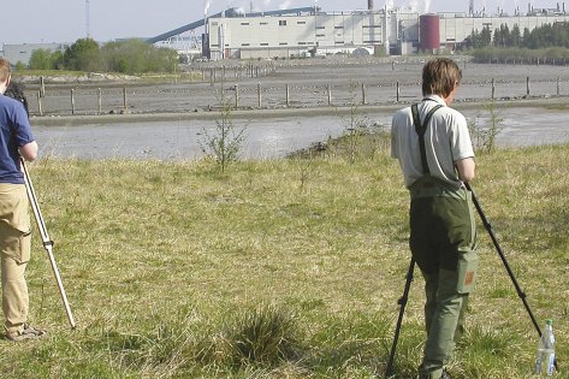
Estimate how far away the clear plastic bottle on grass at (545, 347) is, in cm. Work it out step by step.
Edges: (545, 320), (545, 376)
Actual span ≈ 31.9 cm
Span in pixels = 376 - 320 = 56 px
Focal length ≈ 1060 px
Depth = focal length · actual span / span in pixels = 1060 · 31.9 / 56 = 603.8 cm
